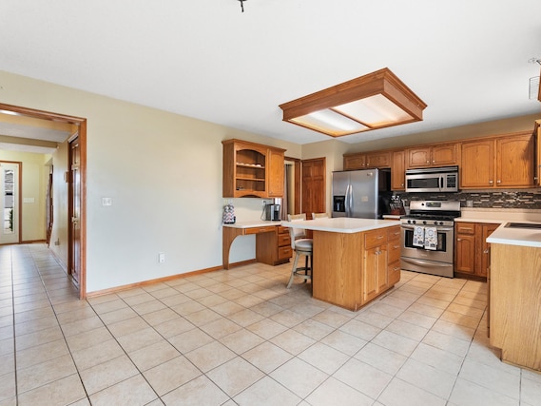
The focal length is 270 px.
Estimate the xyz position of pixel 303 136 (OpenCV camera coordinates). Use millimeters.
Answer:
(643, -1297, 5321)

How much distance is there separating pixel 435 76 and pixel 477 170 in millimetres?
2232

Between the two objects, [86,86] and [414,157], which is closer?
[86,86]

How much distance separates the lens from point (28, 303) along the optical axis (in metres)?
2.99

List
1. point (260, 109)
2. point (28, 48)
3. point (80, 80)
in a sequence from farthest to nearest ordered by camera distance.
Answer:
point (260, 109) → point (80, 80) → point (28, 48)

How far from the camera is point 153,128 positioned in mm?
3678

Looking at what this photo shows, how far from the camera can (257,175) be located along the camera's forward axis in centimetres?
499

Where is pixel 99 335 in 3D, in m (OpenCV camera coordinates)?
(-1.46, 1.13, 2.31)

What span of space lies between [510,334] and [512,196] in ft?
10.3

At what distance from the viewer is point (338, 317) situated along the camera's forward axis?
270 cm

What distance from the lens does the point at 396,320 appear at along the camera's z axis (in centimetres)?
262

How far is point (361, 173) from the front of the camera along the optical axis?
5.07m

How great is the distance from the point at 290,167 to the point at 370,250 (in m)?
3.73

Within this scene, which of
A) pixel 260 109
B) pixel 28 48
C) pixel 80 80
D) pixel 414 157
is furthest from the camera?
pixel 414 157

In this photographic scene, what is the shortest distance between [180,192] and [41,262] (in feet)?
10.5

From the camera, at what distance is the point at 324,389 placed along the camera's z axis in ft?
5.48

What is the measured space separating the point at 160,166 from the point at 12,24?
201cm

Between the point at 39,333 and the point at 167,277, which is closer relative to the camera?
the point at 39,333

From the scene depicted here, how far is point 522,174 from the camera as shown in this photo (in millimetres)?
3883

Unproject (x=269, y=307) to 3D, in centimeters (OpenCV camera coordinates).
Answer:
(-1, 112, 291)

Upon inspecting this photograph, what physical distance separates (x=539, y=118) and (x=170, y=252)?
561 centimetres

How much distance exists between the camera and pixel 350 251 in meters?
2.84

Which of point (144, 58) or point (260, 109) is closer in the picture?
point (144, 58)
